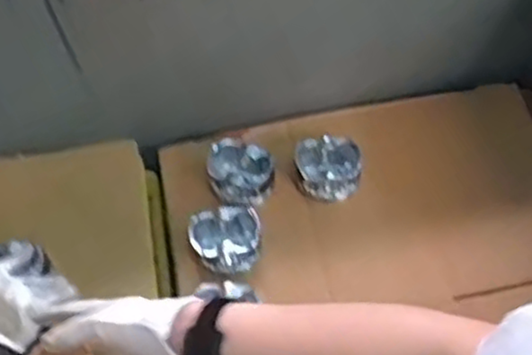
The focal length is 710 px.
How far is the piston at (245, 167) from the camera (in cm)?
90.0
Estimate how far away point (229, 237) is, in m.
0.835
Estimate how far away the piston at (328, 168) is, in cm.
89.9
